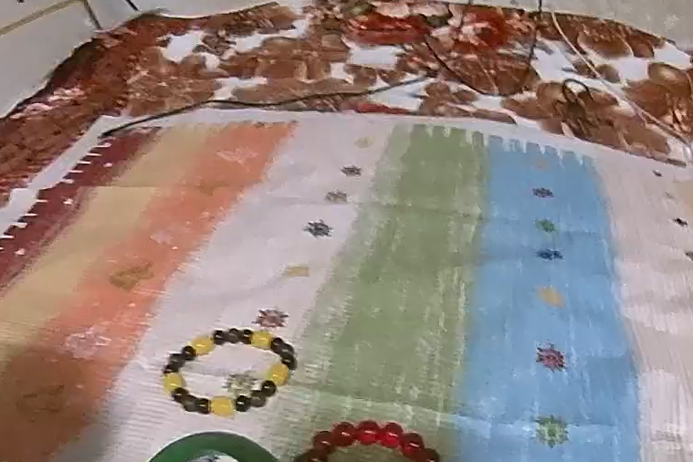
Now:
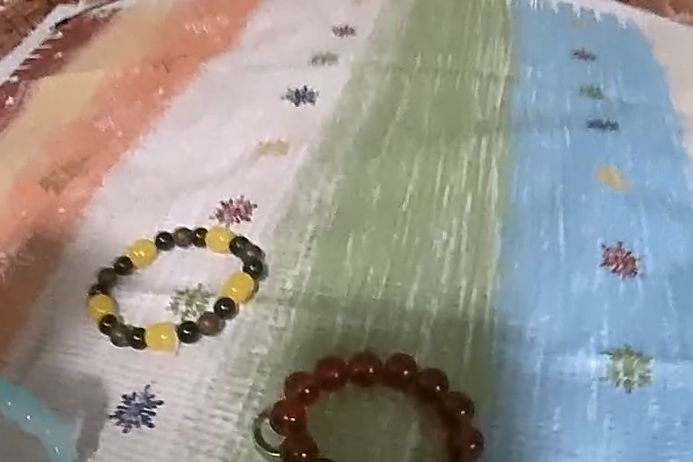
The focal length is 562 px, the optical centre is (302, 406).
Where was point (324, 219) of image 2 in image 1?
[337, 328]
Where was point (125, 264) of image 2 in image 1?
[190, 352]
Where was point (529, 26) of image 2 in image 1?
[500, 167]
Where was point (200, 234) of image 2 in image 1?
[246, 334]
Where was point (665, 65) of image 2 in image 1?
[609, 196]
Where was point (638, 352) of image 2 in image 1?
[559, 420]
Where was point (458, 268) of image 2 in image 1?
[433, 366]
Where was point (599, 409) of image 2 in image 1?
[529, 458]
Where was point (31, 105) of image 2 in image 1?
[89, 209]
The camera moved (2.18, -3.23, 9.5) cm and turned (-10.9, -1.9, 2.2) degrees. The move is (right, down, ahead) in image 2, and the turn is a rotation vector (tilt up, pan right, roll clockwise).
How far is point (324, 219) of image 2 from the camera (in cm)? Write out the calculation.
Match in image 1: (337, 328)
Lens distortion: too large to triangulate
Estimated depth ~ 26.2 cm
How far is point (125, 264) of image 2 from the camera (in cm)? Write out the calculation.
Match in image 1: (190, 352)
Lens distortion: too large to triangulate
Estimated depth ~ 26.1 cm
